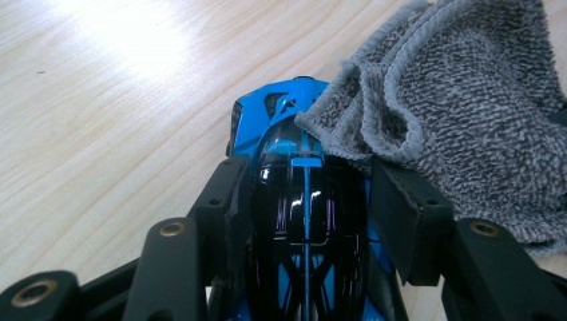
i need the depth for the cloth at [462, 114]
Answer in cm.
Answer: 9.6 cm
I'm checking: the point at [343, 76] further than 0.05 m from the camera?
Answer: Yes
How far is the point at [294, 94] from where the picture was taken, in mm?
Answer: 140 mm
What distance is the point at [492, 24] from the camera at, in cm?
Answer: 10.3 cm
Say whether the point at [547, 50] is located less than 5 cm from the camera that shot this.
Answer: No
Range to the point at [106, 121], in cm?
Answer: 15.9 cm
